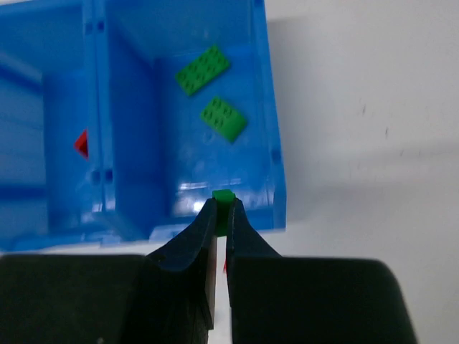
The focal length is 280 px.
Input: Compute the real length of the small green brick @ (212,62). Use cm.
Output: 6 cm.
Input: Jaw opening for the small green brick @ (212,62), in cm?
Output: 3 cm.
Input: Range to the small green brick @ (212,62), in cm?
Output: 34 cm.
